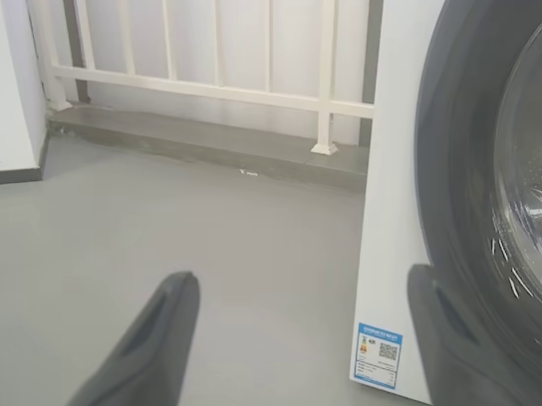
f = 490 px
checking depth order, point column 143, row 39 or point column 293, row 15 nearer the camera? point column 293, row 15
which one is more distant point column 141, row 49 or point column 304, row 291 point column 141, row 49
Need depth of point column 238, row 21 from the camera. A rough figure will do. around 1.4 meters
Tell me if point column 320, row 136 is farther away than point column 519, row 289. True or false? true
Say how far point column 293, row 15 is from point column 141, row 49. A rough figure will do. around 0.5 meters
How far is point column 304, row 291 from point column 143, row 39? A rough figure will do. around 1.0 meters
